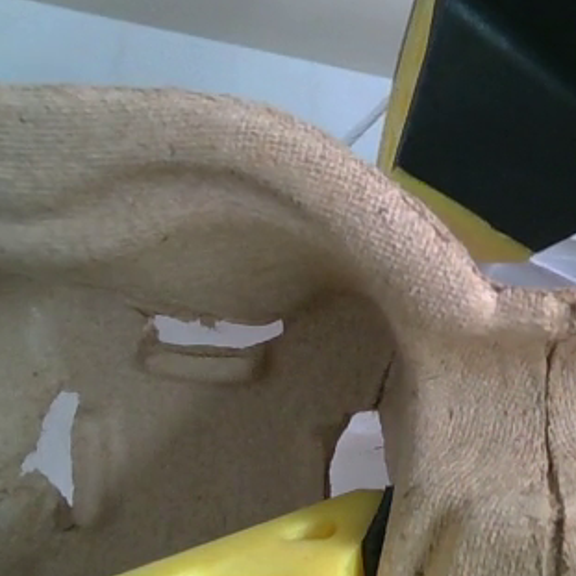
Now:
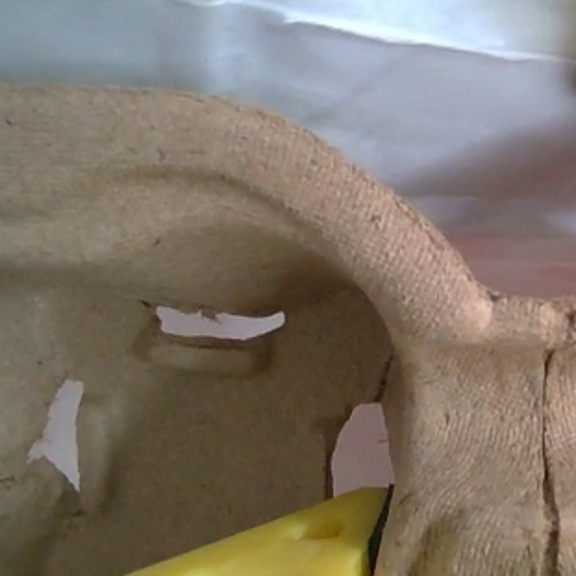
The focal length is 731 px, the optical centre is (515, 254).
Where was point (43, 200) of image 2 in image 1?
moved
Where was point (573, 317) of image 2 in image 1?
moved
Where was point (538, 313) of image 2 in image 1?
moved
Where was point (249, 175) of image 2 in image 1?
moved
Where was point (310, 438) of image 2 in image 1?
moved
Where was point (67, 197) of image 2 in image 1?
moved
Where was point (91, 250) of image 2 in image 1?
moved
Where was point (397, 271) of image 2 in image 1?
moved
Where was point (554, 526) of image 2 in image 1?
moved
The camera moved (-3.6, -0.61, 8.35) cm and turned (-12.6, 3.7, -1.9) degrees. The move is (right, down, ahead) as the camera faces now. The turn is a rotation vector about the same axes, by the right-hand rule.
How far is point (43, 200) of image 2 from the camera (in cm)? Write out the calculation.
Same point in image 1: it moved, so can't triangulate
Depth ≈ 6.9 cm
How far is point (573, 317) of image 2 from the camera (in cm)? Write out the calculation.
Same point in image 1: it moved, so can't triangulate
Depth ≈ 6.8 cm
